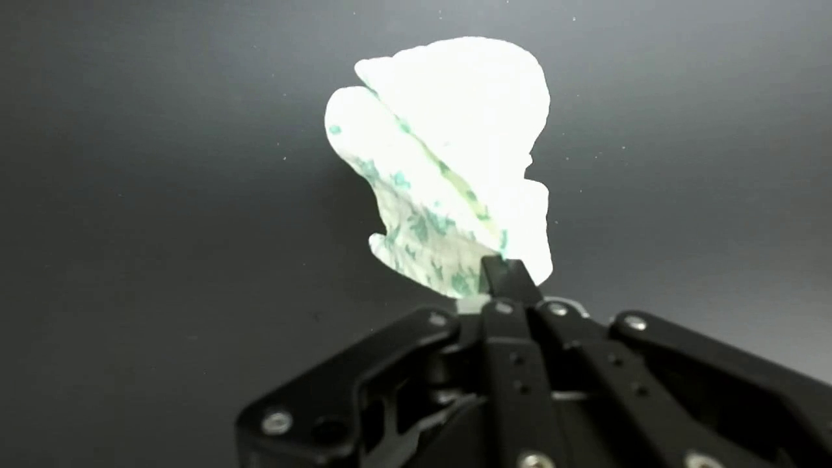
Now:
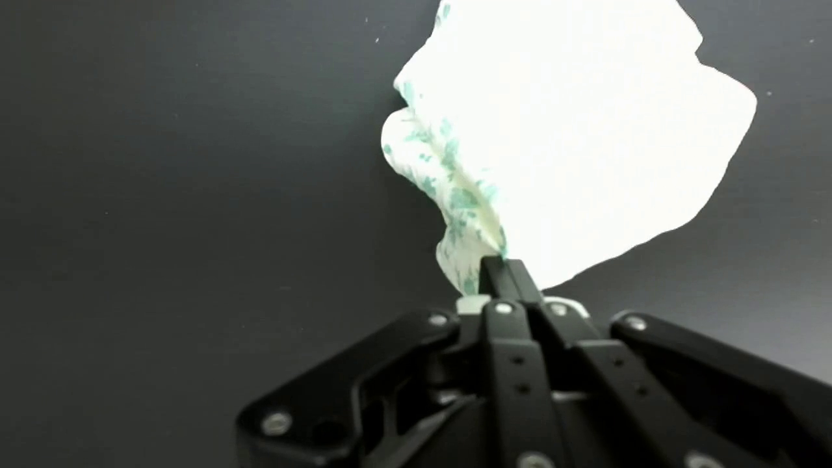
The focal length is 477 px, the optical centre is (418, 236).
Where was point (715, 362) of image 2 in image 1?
on the gripper
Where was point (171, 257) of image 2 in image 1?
[95, 308]
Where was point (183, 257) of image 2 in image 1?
[106, 308]
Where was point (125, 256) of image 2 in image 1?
[54, 304]
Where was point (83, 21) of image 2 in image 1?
[52, 120]
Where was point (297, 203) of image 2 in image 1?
[209, 271]
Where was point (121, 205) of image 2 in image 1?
[58, 261]
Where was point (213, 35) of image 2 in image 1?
[156, 141]
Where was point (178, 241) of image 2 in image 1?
[104, 295]
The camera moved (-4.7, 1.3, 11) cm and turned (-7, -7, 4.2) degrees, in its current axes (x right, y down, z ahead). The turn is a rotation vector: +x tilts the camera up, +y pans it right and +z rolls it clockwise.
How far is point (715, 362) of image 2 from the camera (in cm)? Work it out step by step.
In image 1: it moves with the camera, so can't triangulate
Estimated depth ≈ 10.5 cm
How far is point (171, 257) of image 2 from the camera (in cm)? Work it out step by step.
In image 1: (95, 308)
Lens distortion: small
With the camera's turn undone = (95, 308) rotated by (7, 7, -4.2) degrees = (181, 266)
Shift in x = 181 − 171 = 10 px
Pixels from centre = 181 − 418 = -237 px
Depth = (focal length × move right − pixels from centre × move ahead) ÷ shift = (477 × (-4.7) − (-237) × 11) ÷ 10 = (-2241.9 − (-2607)) ÷ 10 = 365.1 ÷ 10 = 36.5 cm
